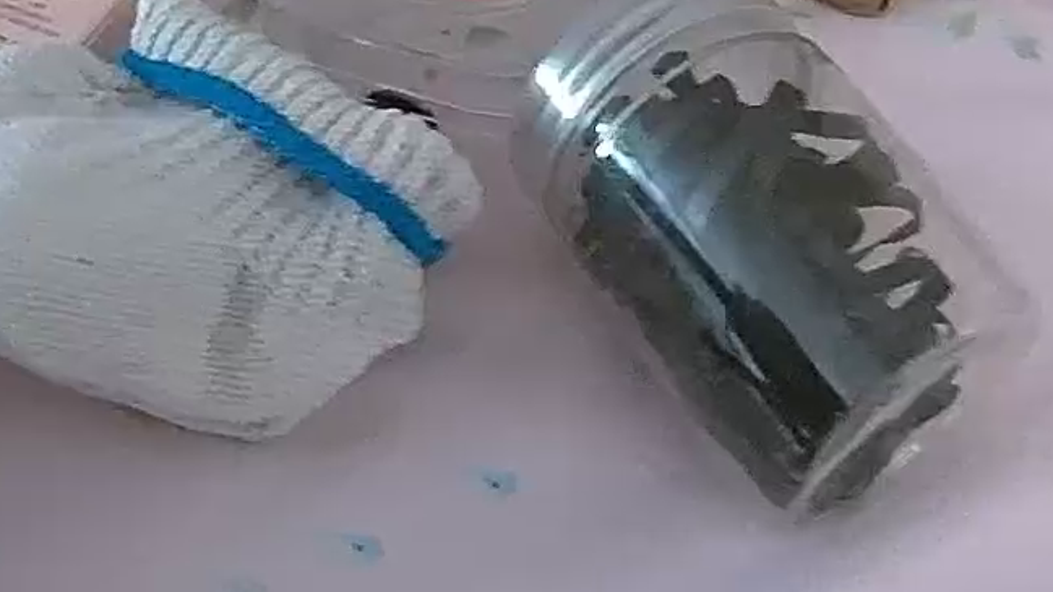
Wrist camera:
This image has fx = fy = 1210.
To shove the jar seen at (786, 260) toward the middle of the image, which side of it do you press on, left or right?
right
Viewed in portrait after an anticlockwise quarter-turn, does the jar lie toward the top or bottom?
top
